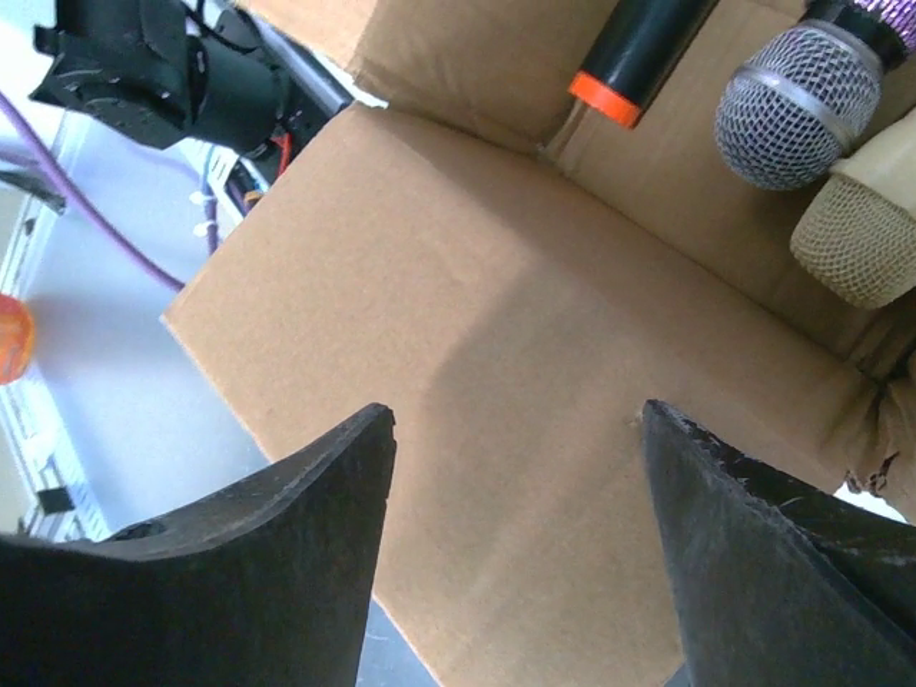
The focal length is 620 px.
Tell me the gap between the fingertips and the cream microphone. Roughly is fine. 5 inches
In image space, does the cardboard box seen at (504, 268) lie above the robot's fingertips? yes
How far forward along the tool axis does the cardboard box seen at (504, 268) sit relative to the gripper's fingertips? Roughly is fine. 2 inches
